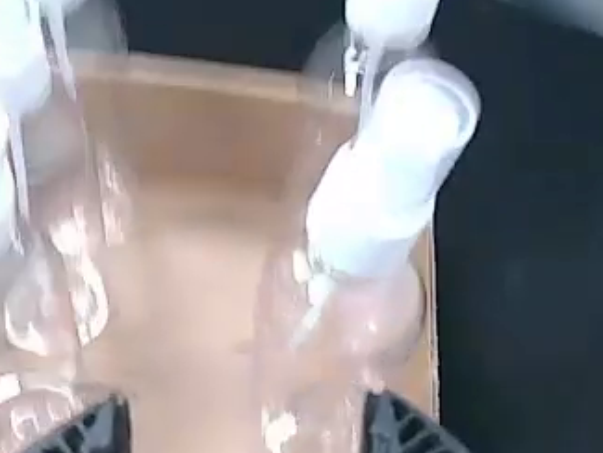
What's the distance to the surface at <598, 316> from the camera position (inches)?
11.9
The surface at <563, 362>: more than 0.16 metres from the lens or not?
yes
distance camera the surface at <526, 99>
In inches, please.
14.5
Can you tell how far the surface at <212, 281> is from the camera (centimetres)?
29.8
